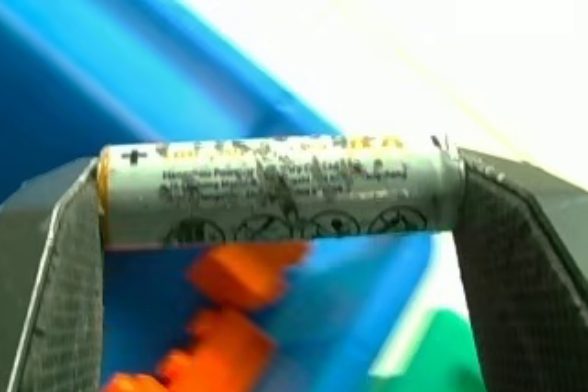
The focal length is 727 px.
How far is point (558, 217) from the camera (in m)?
0.073
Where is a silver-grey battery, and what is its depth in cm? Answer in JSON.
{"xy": [277, 193], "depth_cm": 9.6}
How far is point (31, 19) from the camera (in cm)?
23.0
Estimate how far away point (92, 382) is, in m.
0.080
